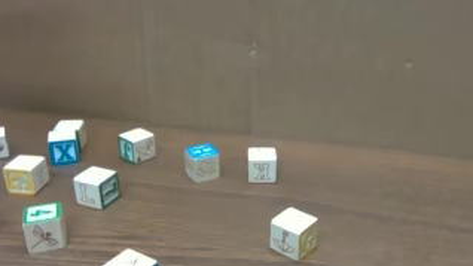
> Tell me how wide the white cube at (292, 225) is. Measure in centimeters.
4.1
